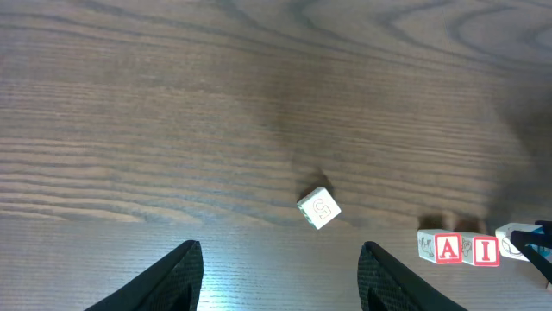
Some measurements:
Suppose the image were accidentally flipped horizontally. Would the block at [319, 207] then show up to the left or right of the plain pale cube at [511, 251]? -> right
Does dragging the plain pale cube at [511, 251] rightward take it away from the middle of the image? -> yes
